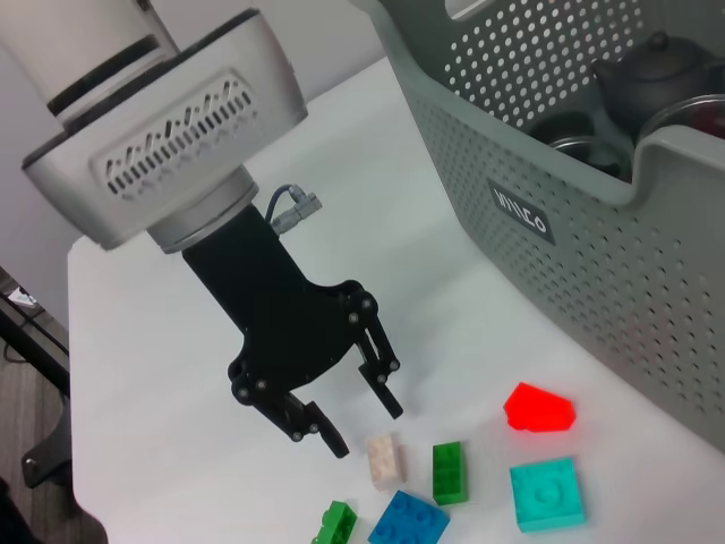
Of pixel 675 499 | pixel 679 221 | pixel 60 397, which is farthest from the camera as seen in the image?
pixel 60 397

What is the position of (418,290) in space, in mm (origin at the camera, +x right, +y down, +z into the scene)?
(35, 10, 489)

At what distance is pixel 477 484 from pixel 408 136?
0.374 metres

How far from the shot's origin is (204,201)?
29.3cm

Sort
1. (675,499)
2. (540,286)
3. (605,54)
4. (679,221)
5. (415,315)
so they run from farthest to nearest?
(605,54), (415,315), (540,286), (675,499), (679,221)

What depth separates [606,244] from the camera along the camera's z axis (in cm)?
28.9

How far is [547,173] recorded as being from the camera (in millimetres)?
293

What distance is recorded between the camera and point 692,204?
0.218 metres

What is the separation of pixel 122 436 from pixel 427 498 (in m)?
0.256

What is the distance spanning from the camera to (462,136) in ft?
1.219

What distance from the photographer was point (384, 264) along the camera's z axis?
0.526 meters

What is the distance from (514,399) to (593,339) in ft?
0.173

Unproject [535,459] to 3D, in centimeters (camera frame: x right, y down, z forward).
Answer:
(8.7, 9.6, 36.0)

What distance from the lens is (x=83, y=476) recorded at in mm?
499

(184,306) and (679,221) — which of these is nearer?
(679,221)

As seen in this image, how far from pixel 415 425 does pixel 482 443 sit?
0.145 feet

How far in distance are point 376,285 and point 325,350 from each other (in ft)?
0.553

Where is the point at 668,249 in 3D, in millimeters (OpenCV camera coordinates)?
(108, -9, 250)

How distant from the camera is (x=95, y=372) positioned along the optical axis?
58.3 cm

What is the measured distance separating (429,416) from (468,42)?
268mm

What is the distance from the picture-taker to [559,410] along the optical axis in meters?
0.362

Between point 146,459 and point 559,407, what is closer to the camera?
point 559,407
